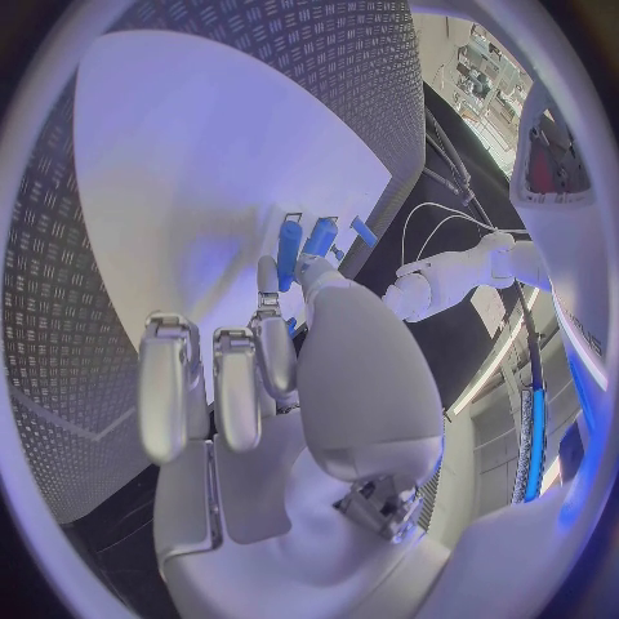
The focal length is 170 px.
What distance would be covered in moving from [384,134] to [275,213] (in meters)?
0.173

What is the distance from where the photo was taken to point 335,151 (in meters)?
0.130

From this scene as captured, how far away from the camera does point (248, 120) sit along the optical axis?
67mm

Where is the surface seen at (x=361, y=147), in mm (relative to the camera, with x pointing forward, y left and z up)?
(152, -64, 140)

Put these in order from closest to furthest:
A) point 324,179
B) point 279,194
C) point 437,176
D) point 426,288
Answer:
1. point 279,194
2. point 324,179
3. point 426,288
4. point 437,176

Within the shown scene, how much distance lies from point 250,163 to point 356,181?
0.512ft

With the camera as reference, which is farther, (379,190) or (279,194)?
(379,190)

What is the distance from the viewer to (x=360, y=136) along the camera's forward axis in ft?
0.450

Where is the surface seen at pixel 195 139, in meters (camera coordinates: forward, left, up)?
(0.055, 0.049, 0.062)

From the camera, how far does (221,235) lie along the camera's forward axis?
10.5 centimetres

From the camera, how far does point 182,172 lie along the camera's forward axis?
0.199ft

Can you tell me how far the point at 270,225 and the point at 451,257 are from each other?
430mm

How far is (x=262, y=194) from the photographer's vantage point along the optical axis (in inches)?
4.28

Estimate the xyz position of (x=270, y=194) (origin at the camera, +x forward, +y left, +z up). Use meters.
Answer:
(0.114, 0.024, 0.066)

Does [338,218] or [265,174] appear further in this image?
[338,218]

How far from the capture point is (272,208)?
12.5 cm

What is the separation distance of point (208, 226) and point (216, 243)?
14 mm

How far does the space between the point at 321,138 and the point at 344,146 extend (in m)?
0.038

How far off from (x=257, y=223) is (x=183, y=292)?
2.67 inches

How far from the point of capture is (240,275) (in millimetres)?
147

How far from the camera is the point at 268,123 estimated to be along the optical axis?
7.6cm

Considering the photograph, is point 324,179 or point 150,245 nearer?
point 150,245

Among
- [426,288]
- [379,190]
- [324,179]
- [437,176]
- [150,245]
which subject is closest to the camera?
[150,245]
